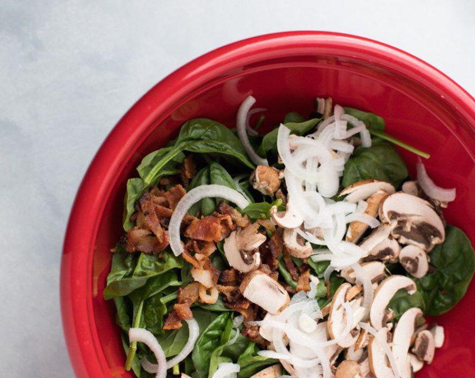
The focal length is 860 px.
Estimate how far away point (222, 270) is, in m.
0.54
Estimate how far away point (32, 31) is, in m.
0.61
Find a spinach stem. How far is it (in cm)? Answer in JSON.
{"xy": [134, 343], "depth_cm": 52.4}
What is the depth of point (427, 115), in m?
0.55
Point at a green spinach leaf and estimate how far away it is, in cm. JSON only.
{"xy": [139, 274], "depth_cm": 51.6}
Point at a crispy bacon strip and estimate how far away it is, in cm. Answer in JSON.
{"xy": [233, 214], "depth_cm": 52.8}
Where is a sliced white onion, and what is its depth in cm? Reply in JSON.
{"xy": [193, 200], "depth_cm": 52.5}
